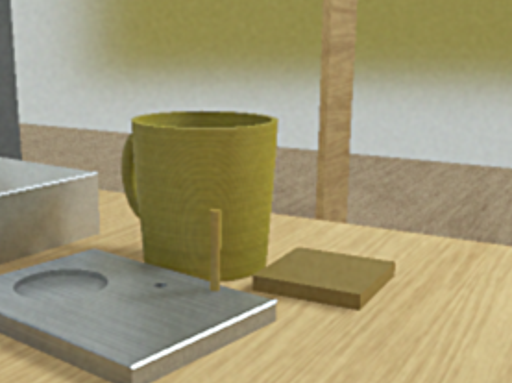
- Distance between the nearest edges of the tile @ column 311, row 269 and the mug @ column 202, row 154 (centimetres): 1
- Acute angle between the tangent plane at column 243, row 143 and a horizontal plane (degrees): 87
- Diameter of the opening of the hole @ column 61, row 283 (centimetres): 5
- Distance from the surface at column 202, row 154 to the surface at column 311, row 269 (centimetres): 9
